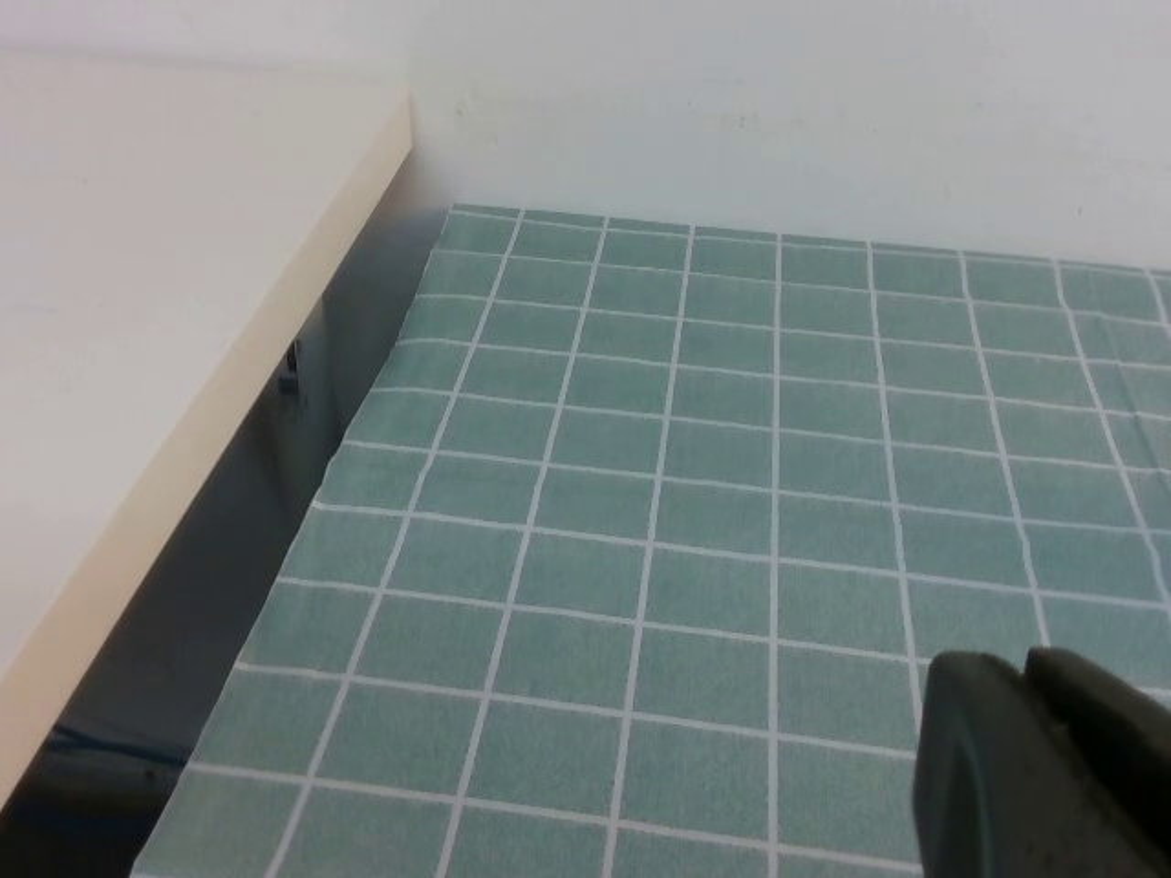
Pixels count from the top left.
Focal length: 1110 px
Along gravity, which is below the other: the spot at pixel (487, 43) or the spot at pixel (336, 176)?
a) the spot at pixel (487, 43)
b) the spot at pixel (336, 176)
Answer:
b
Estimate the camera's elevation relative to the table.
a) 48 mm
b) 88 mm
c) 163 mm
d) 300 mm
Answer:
d
